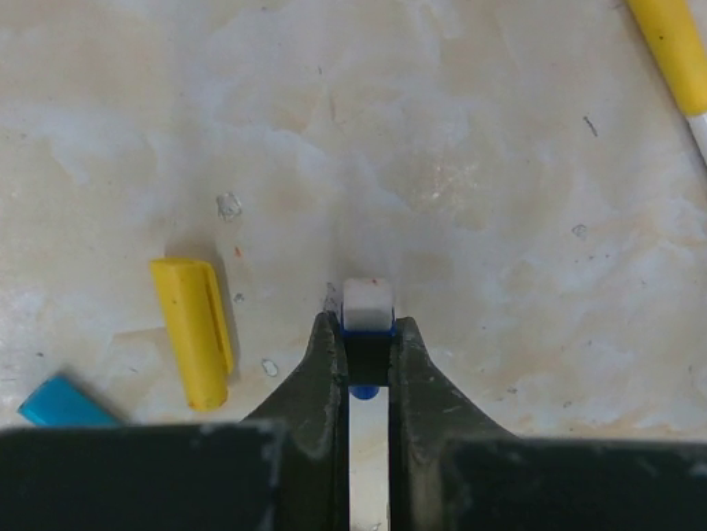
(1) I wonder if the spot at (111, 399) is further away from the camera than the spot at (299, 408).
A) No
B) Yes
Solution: B
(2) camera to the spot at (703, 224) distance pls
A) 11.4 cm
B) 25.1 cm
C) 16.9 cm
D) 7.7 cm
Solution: C
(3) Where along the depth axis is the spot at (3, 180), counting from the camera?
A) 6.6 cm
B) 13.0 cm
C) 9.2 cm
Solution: B
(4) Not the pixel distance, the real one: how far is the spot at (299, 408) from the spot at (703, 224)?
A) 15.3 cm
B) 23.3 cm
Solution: A
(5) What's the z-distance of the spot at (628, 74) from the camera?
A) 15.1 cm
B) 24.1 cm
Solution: A
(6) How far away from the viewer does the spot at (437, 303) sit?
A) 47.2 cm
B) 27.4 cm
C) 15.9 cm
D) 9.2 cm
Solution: C
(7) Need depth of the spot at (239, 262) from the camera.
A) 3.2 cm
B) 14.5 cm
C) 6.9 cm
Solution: B
